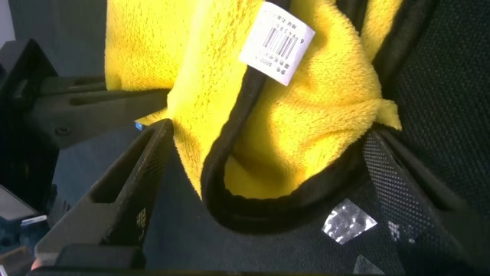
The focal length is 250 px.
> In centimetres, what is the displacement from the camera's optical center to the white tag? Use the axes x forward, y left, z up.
(9.4, -1.4, 3.9)
